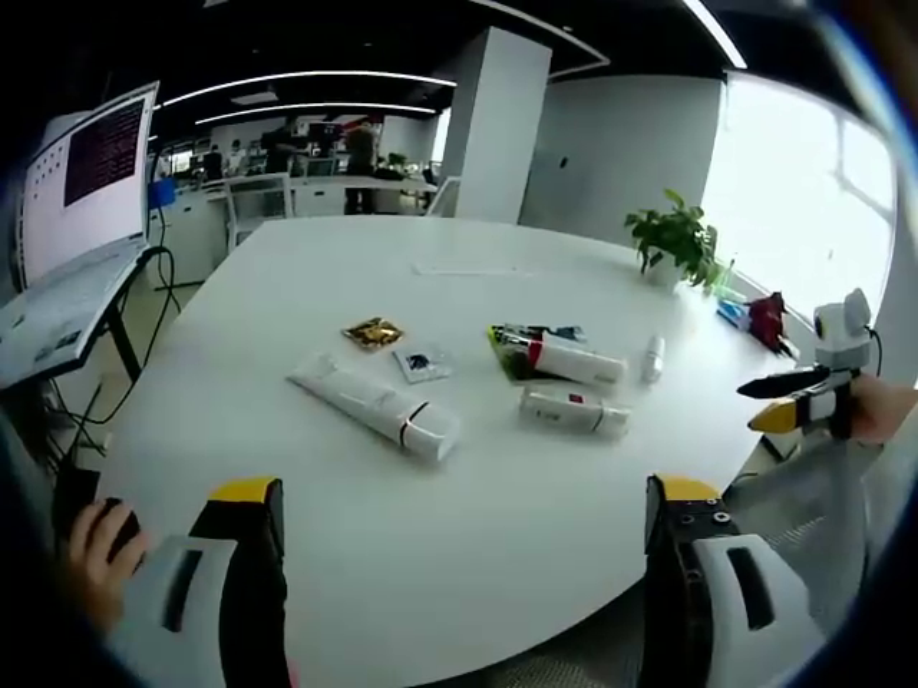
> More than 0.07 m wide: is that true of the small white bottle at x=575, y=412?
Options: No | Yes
No
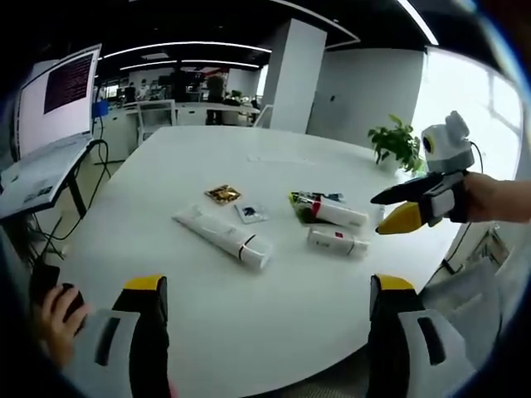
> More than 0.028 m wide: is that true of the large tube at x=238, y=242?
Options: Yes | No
Yes
